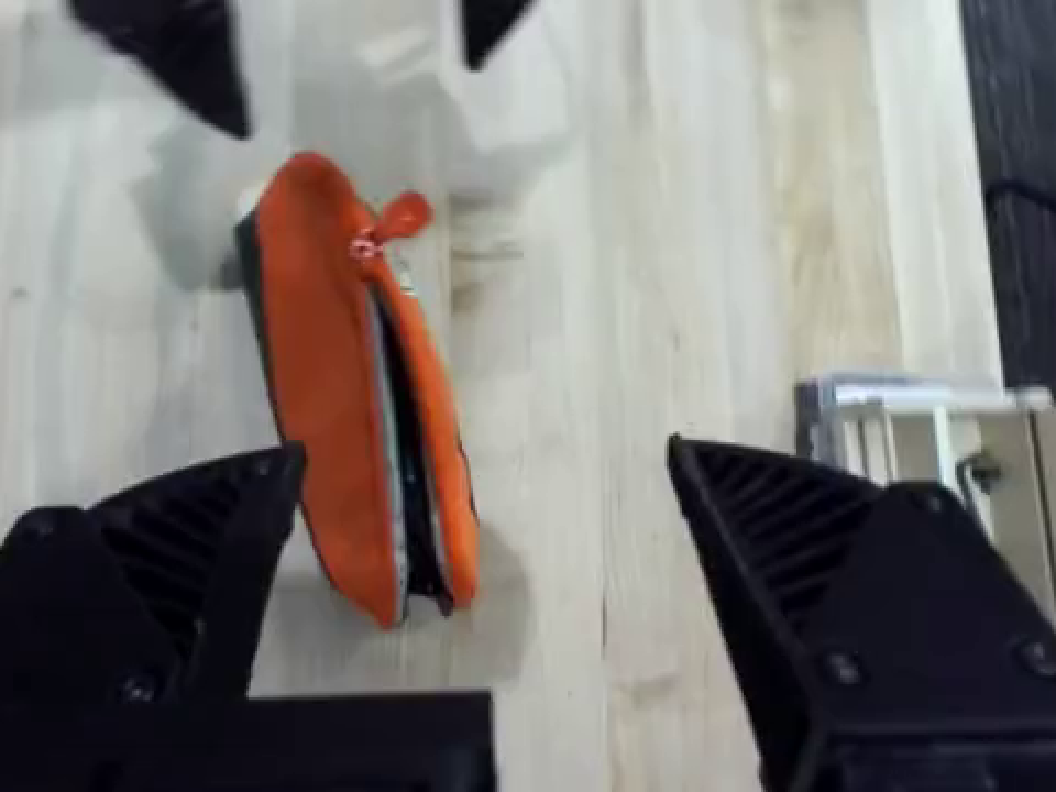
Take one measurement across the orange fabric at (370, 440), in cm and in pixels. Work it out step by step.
Real span ≈ 21.0 cm
Endpoints: (328, 161), (397, 614)
Span in the image = √((397 - 328)² + (614 - 161)²) = 458 px
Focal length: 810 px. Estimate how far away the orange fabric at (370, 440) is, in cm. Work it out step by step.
Distance = focal length × real span / span in the image = 810 × 21.0 / 458 = 37.1 cm
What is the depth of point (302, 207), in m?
0.375
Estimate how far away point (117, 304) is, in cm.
41.6
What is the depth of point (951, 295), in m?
0.573
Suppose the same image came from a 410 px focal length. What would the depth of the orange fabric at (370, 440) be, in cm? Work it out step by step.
Distance = focal length × real span / span in the image = 410 × 21.0 / 458 = 18.8 cm
